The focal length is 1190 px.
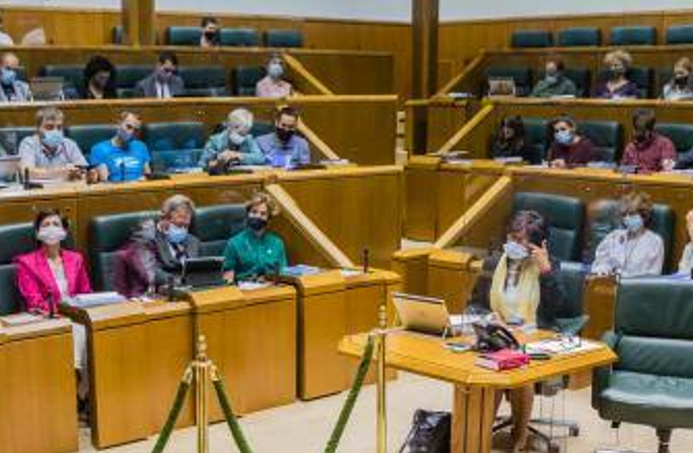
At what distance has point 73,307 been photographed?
5955 millimetres

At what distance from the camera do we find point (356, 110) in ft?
31.6

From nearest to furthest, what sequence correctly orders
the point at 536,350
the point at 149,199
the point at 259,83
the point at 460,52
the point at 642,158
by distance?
the point at 536,350 < the point at 149,199 < the point at 642,158 < the point at 259,83 < the point at 460,52

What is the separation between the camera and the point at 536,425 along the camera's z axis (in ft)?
20.8

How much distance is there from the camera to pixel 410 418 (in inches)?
253

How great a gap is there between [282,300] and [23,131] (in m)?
2.04

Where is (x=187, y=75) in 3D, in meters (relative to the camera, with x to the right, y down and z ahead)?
(-1.38, -1.30, 10.36)

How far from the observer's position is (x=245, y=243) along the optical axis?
269 inches

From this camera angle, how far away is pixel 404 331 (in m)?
5.41

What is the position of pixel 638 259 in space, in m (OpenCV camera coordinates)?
(1.67, 0.20, 7.02)

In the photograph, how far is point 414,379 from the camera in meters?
7.22

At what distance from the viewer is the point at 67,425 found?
574cm

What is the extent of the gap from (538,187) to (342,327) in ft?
5.75

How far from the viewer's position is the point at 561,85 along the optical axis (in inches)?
433

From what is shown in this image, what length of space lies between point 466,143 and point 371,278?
305cm

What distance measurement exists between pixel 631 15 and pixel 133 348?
9.31 m

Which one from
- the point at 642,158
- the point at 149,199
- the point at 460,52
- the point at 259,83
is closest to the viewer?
the point at 149,199

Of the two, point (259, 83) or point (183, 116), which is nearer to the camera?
point (183, 116)

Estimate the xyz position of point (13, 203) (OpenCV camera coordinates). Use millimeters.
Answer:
(-1757, -123, 6189)

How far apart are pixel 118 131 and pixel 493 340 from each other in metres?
3.41

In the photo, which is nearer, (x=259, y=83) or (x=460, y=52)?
(x=259, y=83)

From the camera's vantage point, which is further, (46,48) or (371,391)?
(46,48)

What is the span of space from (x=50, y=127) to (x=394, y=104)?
348 centimetres
